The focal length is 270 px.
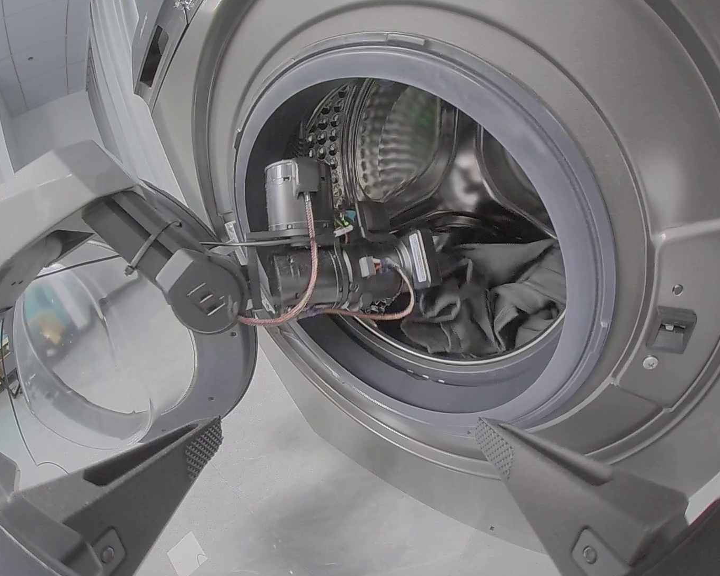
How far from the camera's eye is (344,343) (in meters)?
0.347

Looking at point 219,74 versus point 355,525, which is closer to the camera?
point 219,74

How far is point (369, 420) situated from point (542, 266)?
283 millimetres

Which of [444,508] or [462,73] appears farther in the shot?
[444,508]

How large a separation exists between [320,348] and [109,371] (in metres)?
0.338

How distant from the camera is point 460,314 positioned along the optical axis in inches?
12.22

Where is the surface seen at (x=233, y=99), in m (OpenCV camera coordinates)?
(-0.103, -0.156, 0.183)

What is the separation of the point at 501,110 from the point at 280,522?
2.242ft

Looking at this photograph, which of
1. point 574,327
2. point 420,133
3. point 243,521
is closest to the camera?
point 574,327

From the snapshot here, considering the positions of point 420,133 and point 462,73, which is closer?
point 462,73

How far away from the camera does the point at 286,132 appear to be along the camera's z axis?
207 millimetres

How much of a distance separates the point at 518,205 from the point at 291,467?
681 mm

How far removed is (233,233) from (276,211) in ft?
0.466

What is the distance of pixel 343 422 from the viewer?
1.343ft

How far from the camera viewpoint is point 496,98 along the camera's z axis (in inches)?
3.44

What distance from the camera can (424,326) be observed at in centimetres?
32.3

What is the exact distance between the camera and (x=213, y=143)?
0.234m

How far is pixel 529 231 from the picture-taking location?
1.179 ft

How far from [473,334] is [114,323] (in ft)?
1.523

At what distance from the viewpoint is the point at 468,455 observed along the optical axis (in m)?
0.240

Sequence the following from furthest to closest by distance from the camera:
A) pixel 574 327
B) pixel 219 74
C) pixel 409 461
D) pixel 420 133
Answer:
pixel 420 133 > pixel 409 461 > pixel 219 74 > pixel 574 327

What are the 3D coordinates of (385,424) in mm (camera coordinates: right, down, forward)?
(33, 168, 316)

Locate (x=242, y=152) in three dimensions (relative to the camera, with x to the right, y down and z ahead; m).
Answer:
(-0.098, -0.115, 0.202)
